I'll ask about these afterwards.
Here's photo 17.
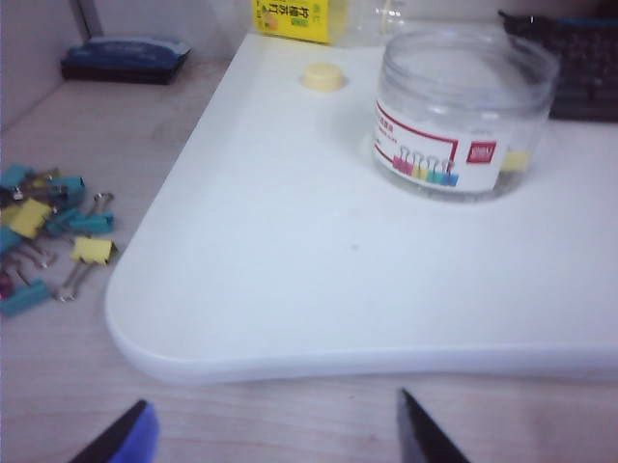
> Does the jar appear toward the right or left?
right
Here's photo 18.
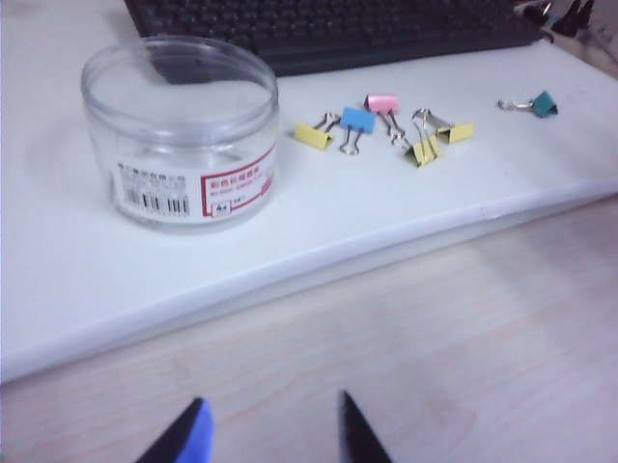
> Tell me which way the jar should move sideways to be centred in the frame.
right
